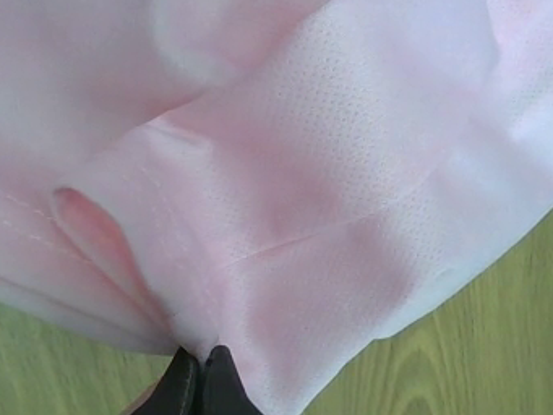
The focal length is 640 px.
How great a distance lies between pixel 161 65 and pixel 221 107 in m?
0.02

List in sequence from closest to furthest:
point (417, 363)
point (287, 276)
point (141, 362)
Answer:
point (287, 276), point (141, 362), point (417, 363)

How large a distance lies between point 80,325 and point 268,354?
0.05 meters

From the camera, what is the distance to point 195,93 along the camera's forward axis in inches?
6.18

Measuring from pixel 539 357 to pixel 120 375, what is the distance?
0.15m

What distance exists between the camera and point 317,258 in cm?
15.7

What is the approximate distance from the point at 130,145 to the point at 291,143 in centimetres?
3.7

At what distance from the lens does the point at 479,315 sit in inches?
8.97

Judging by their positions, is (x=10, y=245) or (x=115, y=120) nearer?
(x=10, y=245)

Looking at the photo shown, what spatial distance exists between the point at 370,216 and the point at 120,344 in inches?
2.57

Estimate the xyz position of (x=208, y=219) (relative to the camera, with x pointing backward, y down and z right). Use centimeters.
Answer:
(-15.2, 0.3, -1.6)

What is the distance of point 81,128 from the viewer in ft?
0.52

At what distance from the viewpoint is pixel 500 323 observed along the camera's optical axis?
23.2cm

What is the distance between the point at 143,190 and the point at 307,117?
1.56 inches

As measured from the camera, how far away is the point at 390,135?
148mm

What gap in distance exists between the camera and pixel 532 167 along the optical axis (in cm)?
18.8

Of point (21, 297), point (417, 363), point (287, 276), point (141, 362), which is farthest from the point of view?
point (417, 363)

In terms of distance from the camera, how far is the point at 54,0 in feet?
0.49

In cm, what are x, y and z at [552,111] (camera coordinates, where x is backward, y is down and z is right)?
(-18.9, -2.7, 7.8)

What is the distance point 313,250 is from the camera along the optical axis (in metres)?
0.16

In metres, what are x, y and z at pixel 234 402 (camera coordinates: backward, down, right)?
(-0.104, 0.033, -0.007)

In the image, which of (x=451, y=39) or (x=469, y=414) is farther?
(x=469, y=414)

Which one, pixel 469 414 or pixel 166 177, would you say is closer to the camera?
pixel 166 177
